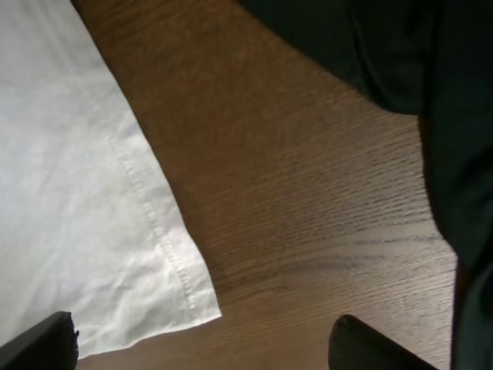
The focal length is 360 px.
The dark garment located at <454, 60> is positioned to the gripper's right.
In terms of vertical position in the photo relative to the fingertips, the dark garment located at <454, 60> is further up.
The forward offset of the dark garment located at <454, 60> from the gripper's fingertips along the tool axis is 0.111 metres.
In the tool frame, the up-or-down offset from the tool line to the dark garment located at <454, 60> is 0.060 metres up.
